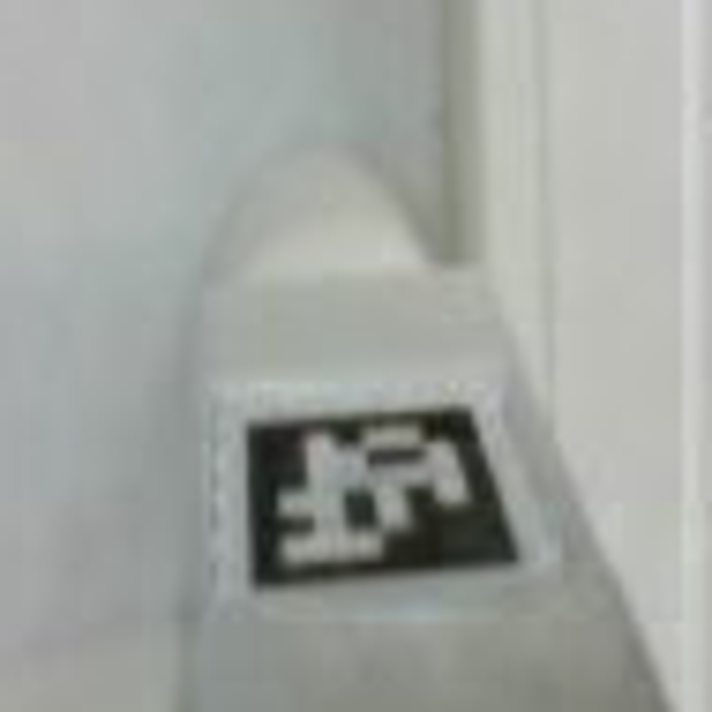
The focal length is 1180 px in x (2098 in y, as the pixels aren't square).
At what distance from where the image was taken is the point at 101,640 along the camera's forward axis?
0.169 m

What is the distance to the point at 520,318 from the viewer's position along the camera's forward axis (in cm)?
14.1

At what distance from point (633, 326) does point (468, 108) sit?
0.025 metres

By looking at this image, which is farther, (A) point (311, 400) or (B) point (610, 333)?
(B) point (610, 333)

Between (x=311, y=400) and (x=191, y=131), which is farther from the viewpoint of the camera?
(x=191, y=131)

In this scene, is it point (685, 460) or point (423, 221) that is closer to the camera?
point (685, 460)

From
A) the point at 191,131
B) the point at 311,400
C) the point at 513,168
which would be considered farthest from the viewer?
the point at 191,131

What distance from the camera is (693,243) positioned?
5.50 inches

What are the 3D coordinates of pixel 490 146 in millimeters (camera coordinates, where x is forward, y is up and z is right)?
(137, 14, 16)

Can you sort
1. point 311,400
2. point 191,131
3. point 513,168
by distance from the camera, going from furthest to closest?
1. point 191,131
2. point 513,168
3. point 311,400

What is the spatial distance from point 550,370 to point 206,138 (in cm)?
5.1

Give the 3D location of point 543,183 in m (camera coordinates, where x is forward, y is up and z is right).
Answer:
(0.138, 0.011, 0.022)

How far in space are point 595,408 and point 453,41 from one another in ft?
0.108

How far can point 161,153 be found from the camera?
0.160 meters

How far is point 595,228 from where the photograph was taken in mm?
139

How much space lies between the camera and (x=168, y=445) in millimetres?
167

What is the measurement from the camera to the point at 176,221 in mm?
162

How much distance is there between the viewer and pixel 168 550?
0.557 feet

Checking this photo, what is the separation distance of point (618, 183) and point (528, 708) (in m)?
0.072

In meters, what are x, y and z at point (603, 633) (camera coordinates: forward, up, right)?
(0.078, -0.010, 0.016)

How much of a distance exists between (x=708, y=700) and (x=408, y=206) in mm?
54

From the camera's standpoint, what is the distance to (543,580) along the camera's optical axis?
8.1 cm
